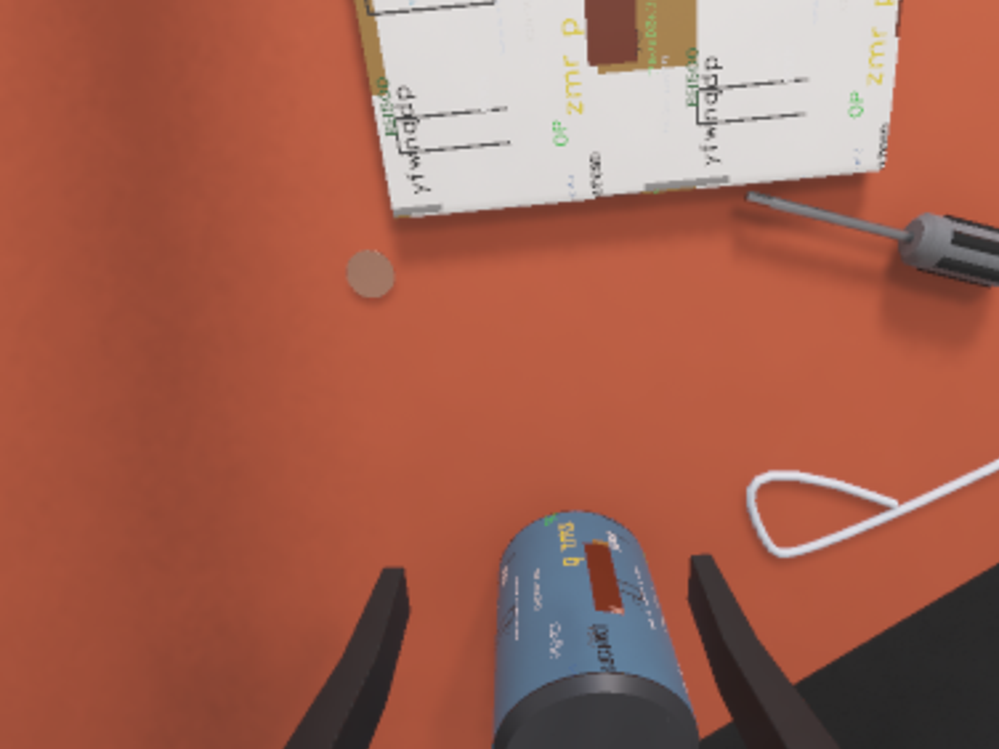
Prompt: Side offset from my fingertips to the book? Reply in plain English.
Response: Just about 3 cm to the right.

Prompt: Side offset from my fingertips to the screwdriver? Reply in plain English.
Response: Just about 15 cm to the right.

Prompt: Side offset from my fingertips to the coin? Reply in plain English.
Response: Just about 7 cm to the left.

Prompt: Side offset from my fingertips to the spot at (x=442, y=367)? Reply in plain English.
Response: Just about 4 cm to the left.

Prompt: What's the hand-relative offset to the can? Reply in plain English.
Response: To get to the can: 1 cm to the right, 7 cm down and 4 cm forward.

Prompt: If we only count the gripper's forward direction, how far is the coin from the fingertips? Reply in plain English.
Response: That'd be 14 cm.

